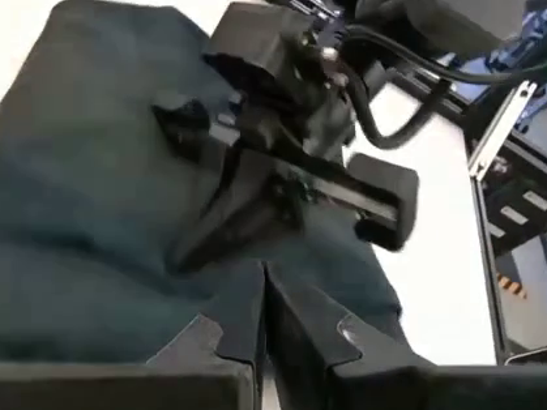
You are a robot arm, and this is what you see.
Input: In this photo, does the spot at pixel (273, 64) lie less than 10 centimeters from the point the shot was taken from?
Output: No
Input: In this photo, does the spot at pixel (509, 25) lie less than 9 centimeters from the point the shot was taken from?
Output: No
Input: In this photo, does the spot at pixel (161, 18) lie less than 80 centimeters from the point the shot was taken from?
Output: Yes
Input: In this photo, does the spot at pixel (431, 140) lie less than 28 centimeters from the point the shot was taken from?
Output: No
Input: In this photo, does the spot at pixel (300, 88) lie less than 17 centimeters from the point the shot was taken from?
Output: No
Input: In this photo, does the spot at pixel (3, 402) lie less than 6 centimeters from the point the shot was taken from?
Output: Yes
